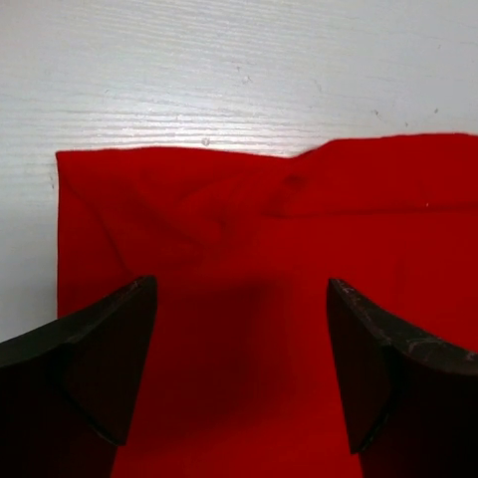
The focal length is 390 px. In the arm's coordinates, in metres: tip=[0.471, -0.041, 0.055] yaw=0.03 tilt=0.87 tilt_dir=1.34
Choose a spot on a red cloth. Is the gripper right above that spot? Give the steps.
Red cloth: pixel (454, 228)
Where the gripper would land: (218, 273)
Error right in the picture ≈ 0.135 m
Error up in the picture ≈ 0.021 m
Picture right, in the arm's axes = (cos(yaw), sin(yaw)) = (cos(0.03), sin(0.03)) = (1.000, 0.030)
Picture up, in the arm's axes = (-sin(yaw), cos(yaw)) = (-0.030, 1.000)
Move = error right × picture right + error up × picture up = 0.135 × (1.000, 0.030) + 0.021 × (-0.030, 1.000) = (0.134, 0.025) m
New position = tip + move = (0.471, -0.041) + (0.134, 0.025) = (0.605, -0.016) m
Length of the move = √(0.134² + 0.025²) = 0.136 m
Lined up (within 0.02 m)? 0.136 ≥ 0.02, so no
